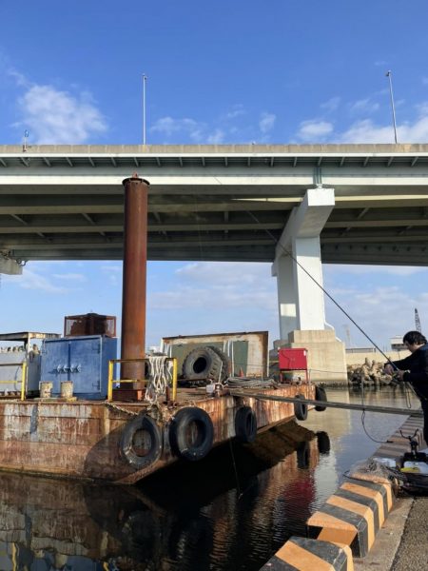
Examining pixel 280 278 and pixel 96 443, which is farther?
pixel 280 278

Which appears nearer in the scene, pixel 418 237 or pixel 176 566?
pixel 176 566

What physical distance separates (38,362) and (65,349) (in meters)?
2.05

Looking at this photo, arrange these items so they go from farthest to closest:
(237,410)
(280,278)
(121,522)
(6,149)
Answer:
(280,278), (6,149), (237,410), (121,522)

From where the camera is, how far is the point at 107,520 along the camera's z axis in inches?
309

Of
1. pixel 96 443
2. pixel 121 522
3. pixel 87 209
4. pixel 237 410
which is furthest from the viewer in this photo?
pixel 87 209

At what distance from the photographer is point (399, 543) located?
432cm

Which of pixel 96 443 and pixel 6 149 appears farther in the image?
pixel 6 149

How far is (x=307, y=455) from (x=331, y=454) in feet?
2.35

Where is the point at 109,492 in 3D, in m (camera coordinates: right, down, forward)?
(-2.40, 4.76, 9.50)

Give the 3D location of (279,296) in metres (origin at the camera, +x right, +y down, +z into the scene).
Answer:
(6.65, 1.12, 42.12)

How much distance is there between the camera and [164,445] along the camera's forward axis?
971 centimetres

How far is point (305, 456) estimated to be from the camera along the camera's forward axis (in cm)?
1267

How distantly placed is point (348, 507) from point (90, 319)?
1380 cm

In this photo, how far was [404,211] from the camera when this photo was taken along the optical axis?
1447 inches

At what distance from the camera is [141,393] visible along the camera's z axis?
455 inches

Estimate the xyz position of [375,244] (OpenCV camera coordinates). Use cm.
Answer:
(1887, -484, 4831)

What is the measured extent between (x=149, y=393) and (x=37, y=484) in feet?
11.8

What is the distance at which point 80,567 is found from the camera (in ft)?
20.1

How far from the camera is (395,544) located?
4.30 meters

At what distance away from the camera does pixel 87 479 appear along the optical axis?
1032cm

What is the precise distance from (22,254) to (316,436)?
41.8m

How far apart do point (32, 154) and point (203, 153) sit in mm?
11320
